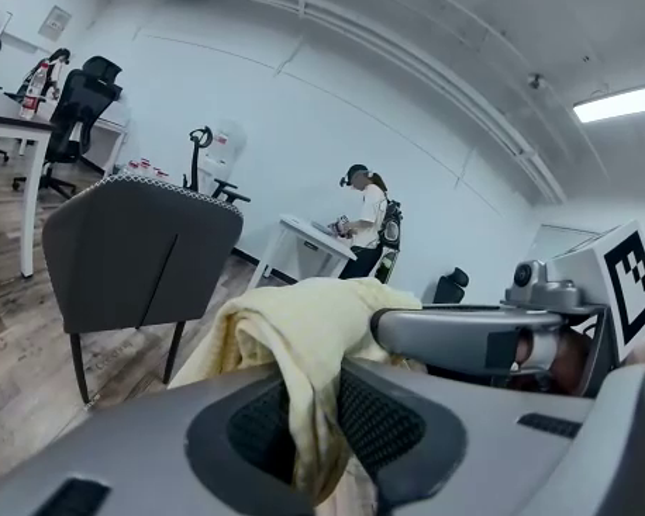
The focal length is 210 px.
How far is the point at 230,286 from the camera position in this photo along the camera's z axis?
1.675m

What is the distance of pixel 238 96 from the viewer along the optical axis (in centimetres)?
193.2

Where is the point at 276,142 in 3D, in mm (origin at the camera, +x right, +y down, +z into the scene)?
(-483, -1231, 2069)

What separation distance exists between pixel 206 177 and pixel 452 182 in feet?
8.988

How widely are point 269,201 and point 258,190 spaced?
174mm

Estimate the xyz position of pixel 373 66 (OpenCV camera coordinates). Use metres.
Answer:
(0.607, -2.229, 1.945)

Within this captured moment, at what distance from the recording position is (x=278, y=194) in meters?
2.181

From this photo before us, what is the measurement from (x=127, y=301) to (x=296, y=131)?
223.9 cm

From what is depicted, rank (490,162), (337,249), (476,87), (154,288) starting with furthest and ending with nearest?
(490,162) → (476,87) → (337,249) → (154,288)

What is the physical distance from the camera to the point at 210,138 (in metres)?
1.407

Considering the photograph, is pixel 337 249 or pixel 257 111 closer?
pixel 337 249

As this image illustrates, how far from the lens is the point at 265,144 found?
206.5 cm

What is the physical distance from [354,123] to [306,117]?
1.705ft

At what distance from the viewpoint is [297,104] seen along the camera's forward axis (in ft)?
6.556

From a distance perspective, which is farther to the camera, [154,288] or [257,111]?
[257,111]

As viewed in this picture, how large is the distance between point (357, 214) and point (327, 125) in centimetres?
101.8

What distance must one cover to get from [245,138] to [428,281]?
8.839ft

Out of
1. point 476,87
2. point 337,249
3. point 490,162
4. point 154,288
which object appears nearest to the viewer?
point 154,288

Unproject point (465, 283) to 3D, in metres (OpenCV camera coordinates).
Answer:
(1.686, 0.300, 2.240)

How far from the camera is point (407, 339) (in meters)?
0.107

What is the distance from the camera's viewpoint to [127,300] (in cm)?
35.0

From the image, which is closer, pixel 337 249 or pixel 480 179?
pixel 337 249

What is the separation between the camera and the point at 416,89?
2.020 m
